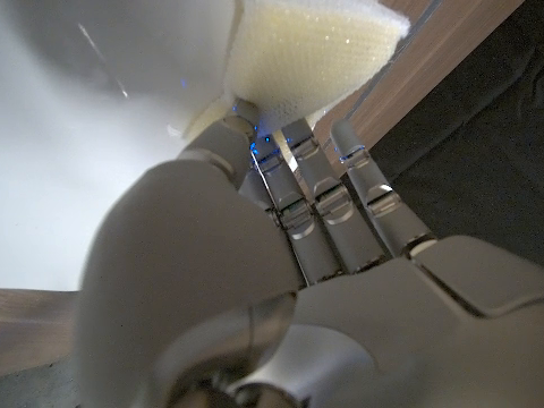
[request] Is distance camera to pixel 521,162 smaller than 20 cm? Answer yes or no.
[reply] No.
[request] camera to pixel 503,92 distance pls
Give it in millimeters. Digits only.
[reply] 369
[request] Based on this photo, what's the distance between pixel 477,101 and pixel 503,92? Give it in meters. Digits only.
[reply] 0.036
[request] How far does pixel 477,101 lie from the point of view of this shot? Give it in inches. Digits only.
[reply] 15.8
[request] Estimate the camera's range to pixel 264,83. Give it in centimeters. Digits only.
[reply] 10.8
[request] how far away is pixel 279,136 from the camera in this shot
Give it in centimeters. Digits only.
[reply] 12.4
